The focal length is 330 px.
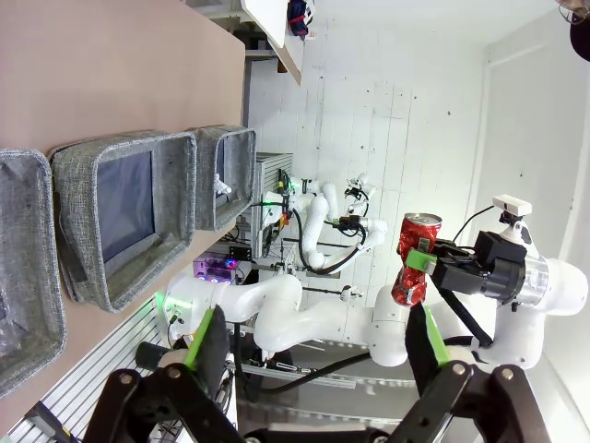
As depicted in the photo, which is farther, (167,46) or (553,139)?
(553,139)

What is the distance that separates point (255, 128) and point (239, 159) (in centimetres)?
282.1

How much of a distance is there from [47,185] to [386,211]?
349.3 centimetres

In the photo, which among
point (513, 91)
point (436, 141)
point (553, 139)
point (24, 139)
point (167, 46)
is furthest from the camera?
point (436, 141)

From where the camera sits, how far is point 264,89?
3.482 m

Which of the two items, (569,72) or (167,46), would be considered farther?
(569,72)

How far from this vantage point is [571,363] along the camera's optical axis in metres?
1.328

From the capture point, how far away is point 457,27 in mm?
2450

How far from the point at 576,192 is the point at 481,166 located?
170.3cm

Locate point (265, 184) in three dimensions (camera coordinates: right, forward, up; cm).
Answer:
(-20.9, 203.9, 26.1)

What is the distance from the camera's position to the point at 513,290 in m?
0.386

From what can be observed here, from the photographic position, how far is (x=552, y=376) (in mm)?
1471

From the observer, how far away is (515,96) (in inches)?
87.32

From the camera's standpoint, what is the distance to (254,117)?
358.1 cm

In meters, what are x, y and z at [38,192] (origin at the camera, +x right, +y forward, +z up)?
(-0.265, 0.263, 0.035)

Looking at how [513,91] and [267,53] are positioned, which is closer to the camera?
[513,91]

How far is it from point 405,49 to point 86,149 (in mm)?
3480

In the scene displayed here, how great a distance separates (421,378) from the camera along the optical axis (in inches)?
4.36

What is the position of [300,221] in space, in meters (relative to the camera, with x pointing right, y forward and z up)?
(0.001, 2.203, 0.031)

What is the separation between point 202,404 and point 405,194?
3.581 metres

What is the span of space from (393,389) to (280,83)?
3689mm

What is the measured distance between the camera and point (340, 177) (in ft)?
11.636

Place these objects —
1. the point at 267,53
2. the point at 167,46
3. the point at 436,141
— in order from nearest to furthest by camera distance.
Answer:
1. the point at 167,46
2. the point at 267,53
3. the point at 436,141
